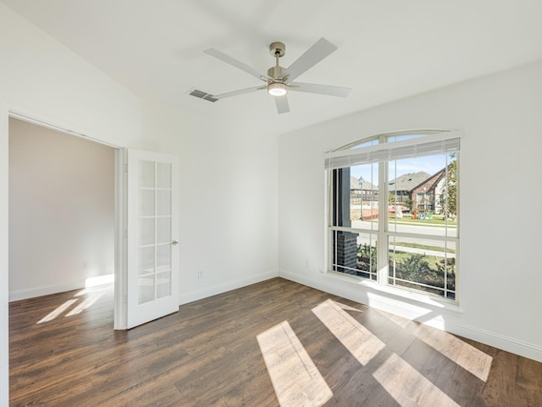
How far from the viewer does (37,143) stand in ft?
13.3

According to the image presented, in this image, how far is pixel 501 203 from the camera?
245 centimetres

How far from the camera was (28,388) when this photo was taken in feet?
6.89

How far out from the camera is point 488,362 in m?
2.23

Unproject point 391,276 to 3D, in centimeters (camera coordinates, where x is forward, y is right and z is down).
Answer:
(339, 168, 101)

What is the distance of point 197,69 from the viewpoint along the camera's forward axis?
2529 millimetres

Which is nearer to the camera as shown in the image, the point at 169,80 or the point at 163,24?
the point at 163,24

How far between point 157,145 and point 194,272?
1.88 metres

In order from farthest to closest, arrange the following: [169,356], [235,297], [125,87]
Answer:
[235,297], [125,87], [169,356]

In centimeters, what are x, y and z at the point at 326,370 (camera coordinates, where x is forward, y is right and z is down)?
(223, 50, 148)

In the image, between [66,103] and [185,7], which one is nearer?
[185,7]

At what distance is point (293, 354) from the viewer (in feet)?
8.11

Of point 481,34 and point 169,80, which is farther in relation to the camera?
point 169,80

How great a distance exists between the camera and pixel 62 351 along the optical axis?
2.61 metres

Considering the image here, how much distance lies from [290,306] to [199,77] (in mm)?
3094

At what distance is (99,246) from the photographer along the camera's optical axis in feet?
15.2

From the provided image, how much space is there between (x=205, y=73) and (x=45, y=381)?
9.99 feet

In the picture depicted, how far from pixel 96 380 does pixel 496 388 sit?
10.7 ft

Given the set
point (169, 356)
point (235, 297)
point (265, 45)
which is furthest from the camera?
point (235, 297)

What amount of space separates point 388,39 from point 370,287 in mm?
2965

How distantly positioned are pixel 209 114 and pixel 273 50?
202 cm

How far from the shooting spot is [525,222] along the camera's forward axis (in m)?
2.32

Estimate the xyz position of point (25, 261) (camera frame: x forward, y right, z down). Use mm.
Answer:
(3972, -3642, 867)
